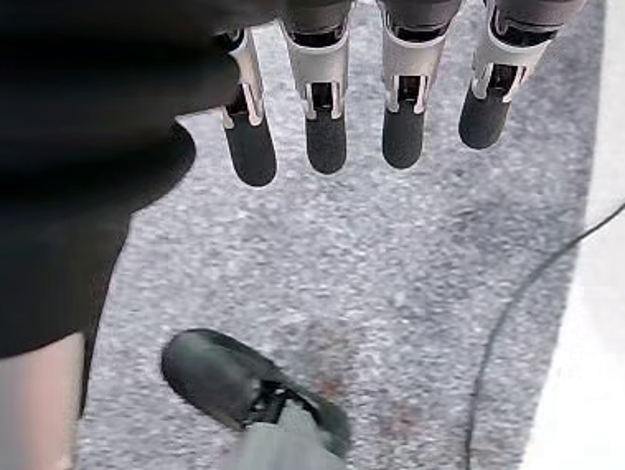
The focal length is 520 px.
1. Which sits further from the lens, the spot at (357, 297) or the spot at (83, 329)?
The spot at (357, 297)
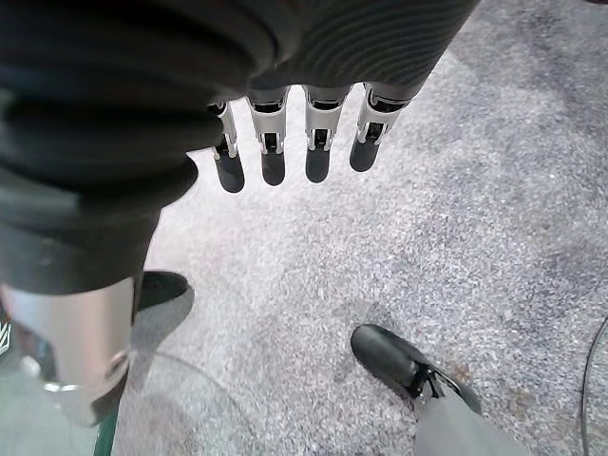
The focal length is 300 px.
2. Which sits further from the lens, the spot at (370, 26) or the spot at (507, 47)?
The spot at (507, 47)
